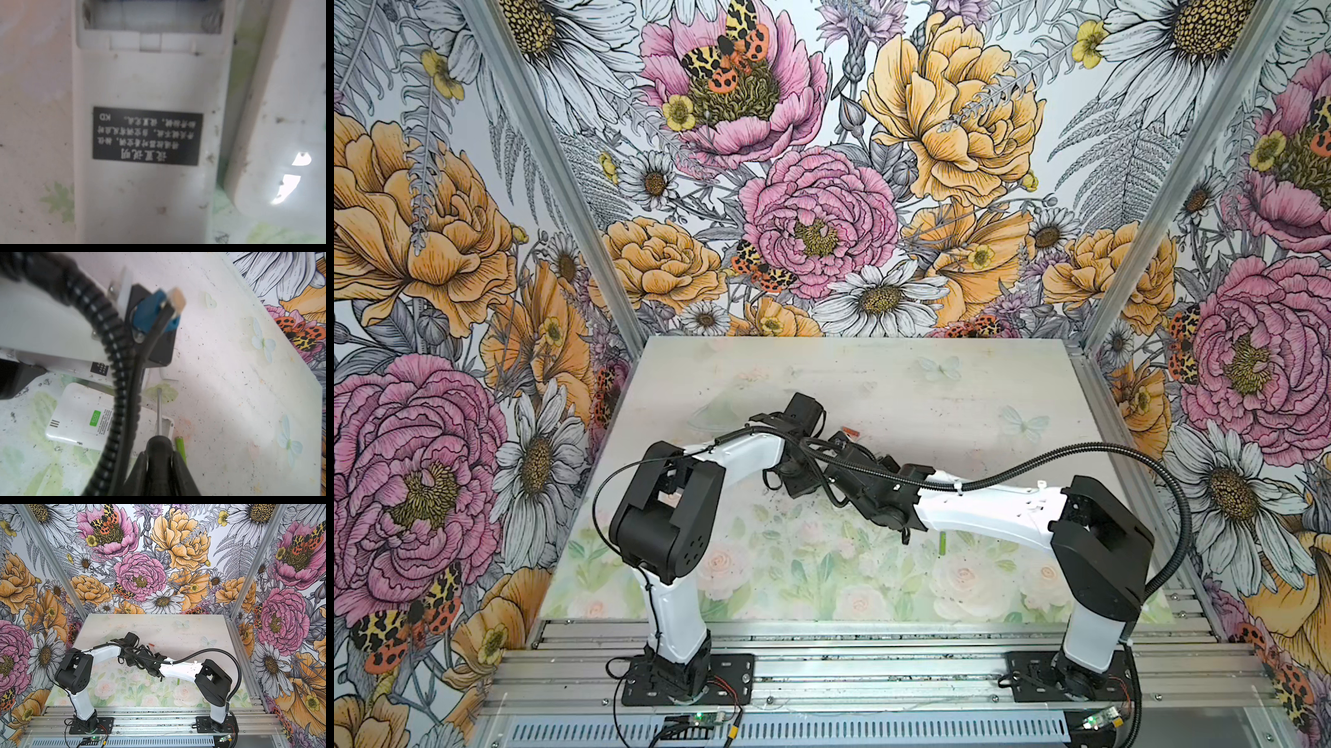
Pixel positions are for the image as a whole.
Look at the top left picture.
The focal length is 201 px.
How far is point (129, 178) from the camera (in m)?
0.072
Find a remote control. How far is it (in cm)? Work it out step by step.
Pixel: (145, 194)
Edge pixels: (73, 145), (219, 148)
Span in pixels = √((219 − 73)² + (148 − 145)²) = 146 px
Physical span ≈ 5.2 cm
Depth = focal length × physical span ÷ span in pixels = 201 × 5.2 ÷ 146 = 7.2 cm
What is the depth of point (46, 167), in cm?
10.3
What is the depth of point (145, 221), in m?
0.075
